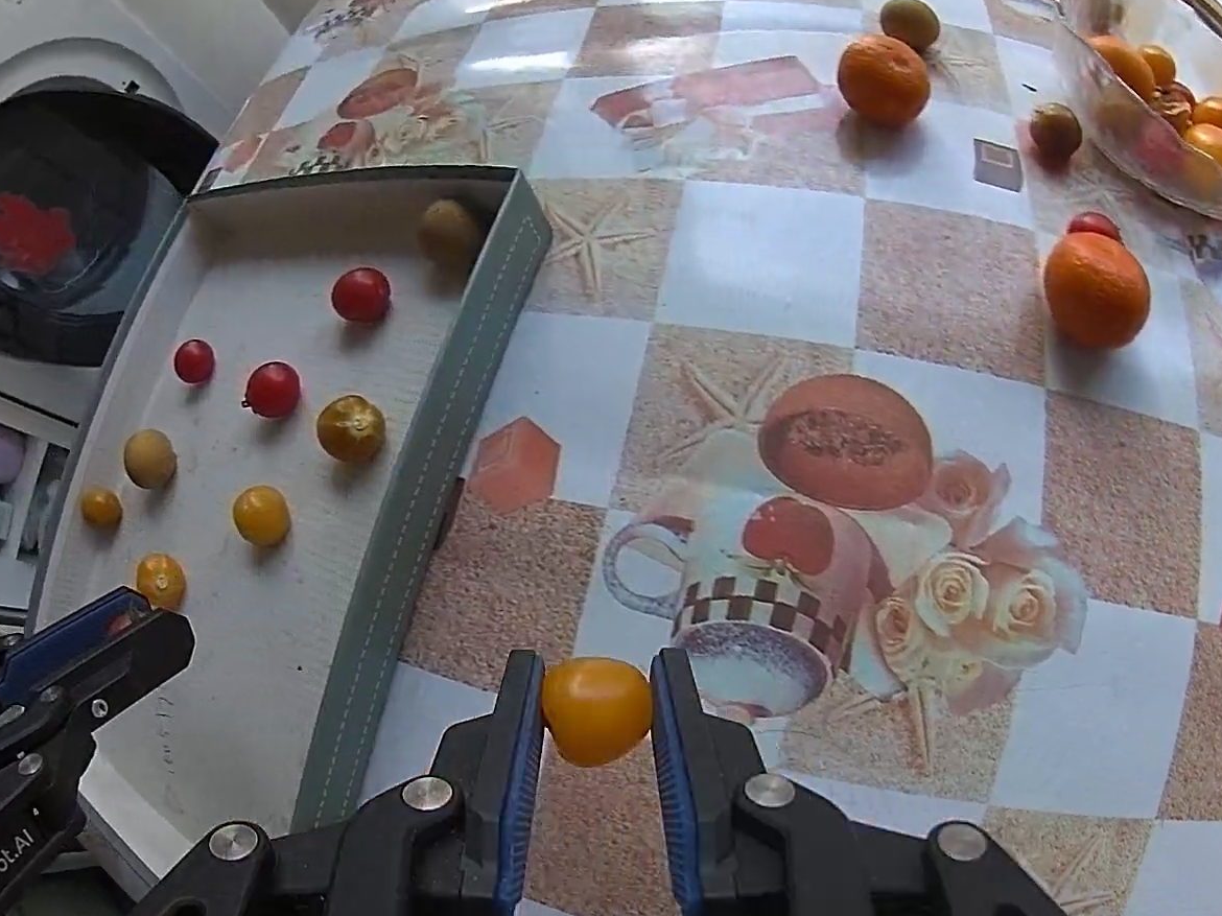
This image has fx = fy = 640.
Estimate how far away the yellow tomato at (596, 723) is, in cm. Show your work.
Real size ≈ 2.1 cm
Edges: (596, 657), (596, 767)
Size in pixels = 767 - 657 = 110 px
Depth = focal length × real size / size in pixels = 640 × 2.1 / 110 = 12.2 cm
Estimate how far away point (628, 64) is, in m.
0.238
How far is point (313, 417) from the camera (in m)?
0.230
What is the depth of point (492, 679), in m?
0.193
